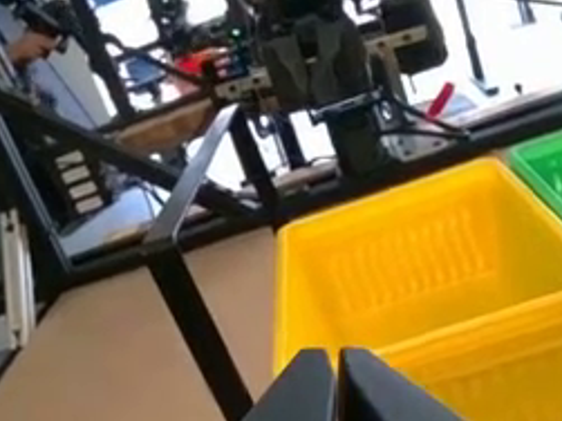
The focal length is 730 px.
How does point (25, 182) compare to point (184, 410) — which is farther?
point (25, 182)

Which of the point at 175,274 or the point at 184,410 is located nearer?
the point at 175,274

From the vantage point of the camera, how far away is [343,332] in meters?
0.39

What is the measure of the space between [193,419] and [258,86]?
280 mm

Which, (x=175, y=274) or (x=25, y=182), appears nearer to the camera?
(x=175, y=274)

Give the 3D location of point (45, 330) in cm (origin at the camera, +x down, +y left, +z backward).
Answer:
(11.9, 23.1, -70.8)

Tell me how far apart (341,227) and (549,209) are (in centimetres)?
11.7

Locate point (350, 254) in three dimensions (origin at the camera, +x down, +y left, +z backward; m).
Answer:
(0.024, -0.038, -0.390)

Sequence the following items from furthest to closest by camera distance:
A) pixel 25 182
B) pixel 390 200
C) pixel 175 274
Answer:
pixel 25 182 > pixel 390 200 > pixel 175 274

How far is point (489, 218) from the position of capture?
1.245 feet

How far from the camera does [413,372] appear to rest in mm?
249

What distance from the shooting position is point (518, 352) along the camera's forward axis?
246mm

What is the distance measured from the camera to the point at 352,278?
0.39m

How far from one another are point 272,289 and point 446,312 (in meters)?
0.21

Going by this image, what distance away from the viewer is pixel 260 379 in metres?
0.46

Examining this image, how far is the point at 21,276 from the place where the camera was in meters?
0.77

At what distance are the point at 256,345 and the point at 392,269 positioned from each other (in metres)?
0.15

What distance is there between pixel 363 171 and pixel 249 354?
12.10 inches

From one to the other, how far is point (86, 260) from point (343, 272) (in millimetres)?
504

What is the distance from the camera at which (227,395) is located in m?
0.22

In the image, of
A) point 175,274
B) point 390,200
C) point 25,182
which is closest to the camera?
point 175,274

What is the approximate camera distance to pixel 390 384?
0.09 meters

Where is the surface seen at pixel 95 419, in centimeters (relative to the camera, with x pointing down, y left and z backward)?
(14.7, 13.0, -49.9)
